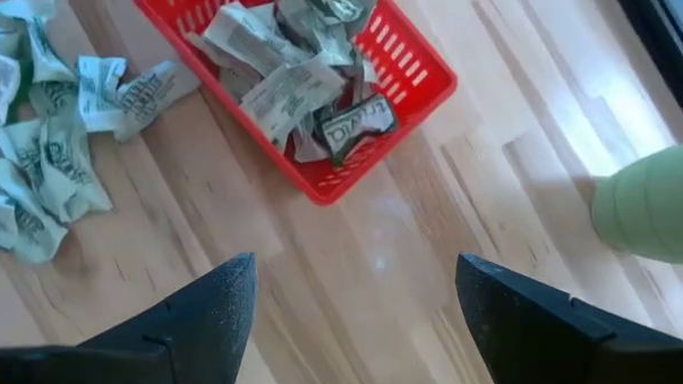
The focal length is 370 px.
Query: To reach the green cup at [639, 196], which way would the red basket at [417, 78] need to slide across the image, right or left?
Result: Right
Query: Would a 6.2 centimetres advance of the gripper leave its fingertips short of the spot where they're even with the red basket at [417, 78]? Reply YES or NO.
Result: YES
Query: in the picture, is the red basket at [417, 78] down or up relative to the green cup at [639, 196]?
Result: Up
Query: Will moving the gripper forward by 7 centimetres overshoot the green cup at [639, 196] at the fingertips? Reply YES or NO.
Result: NO
